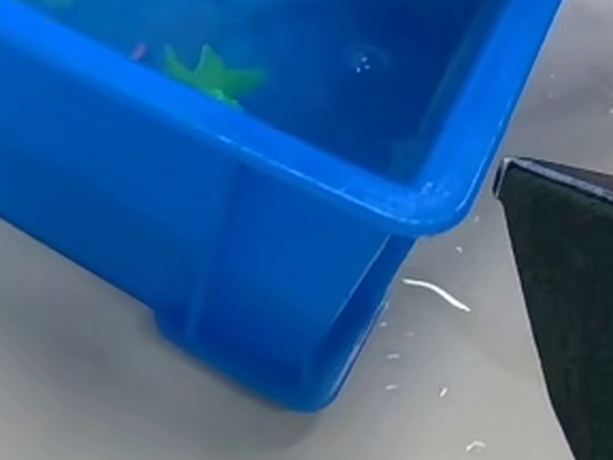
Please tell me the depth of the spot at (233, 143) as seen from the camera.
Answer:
14.0 centimeters, roughly.
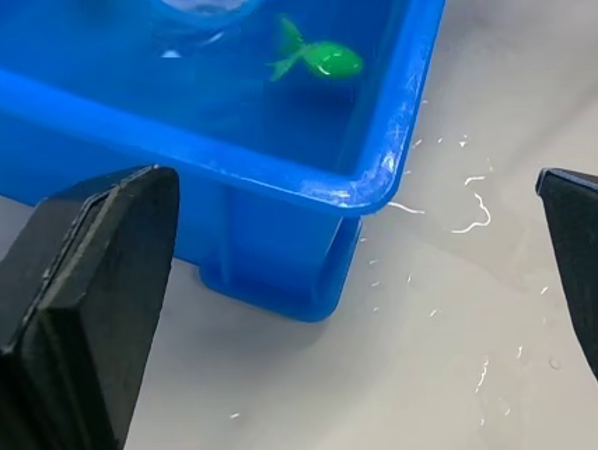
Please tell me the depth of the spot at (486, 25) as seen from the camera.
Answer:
28.9 centimeters, roughly.
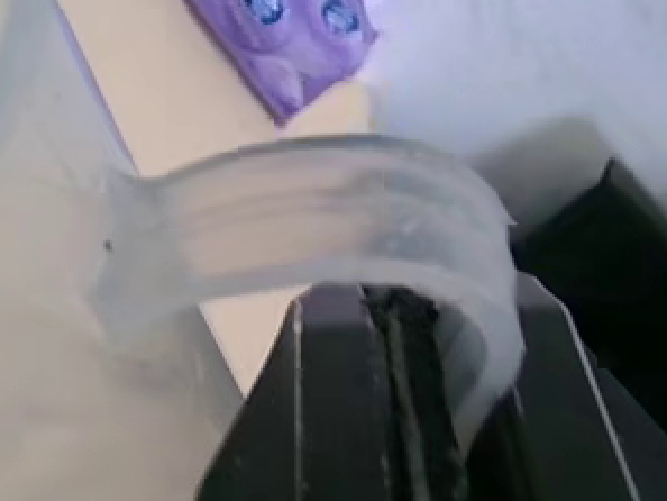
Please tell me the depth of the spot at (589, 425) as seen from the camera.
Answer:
6.3 centimeters, roughly.
